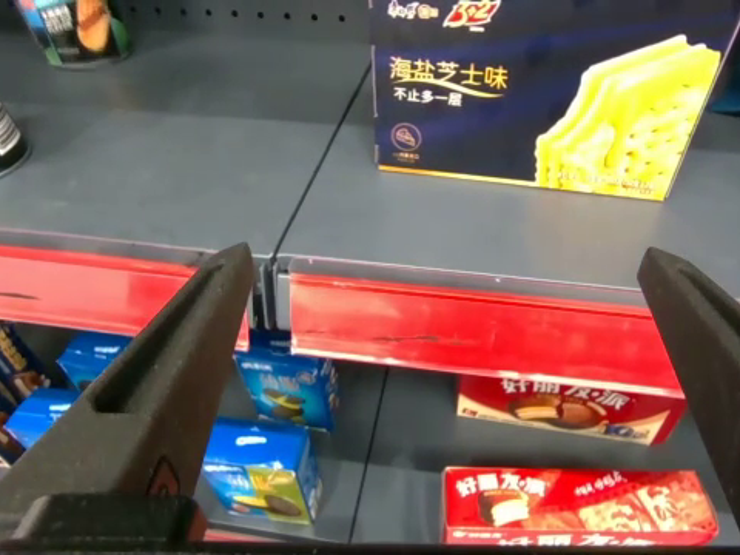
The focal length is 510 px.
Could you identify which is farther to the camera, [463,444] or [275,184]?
[463,444]

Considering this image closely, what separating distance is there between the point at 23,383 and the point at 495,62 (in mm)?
673

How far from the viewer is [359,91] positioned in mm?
387

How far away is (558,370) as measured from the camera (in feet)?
0.762

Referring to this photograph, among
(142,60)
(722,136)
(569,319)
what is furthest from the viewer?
(142,60)

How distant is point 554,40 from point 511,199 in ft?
0.271

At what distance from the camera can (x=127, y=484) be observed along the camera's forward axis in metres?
0.068

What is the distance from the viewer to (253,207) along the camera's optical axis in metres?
0.282

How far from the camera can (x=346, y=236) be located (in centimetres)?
25.7

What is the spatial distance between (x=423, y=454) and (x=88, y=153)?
46.4 centimetres

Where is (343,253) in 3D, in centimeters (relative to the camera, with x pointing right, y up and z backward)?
(-1.3, 1.2, -24.6)

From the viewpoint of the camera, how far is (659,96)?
0.230 meters

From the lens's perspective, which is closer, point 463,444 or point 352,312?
point 352,312

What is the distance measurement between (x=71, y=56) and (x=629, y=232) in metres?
0.461

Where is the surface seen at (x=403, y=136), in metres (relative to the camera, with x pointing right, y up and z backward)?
(0.019, 0.080, -0.283)

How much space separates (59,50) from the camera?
439 millimetres

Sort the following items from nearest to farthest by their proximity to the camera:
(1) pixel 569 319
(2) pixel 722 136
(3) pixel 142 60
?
(1) pixel 569 319 → (2) pixel 722 136 → (3) pixel 142 60

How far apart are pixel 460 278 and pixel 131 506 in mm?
186

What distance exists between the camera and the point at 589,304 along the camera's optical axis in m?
0.221

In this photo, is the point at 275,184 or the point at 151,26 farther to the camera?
the point at 151,26

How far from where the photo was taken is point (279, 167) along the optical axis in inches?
12.31

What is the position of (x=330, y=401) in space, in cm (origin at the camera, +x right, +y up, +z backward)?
(-4.6, -14.9, -60.7)

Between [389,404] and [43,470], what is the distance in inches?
23.57
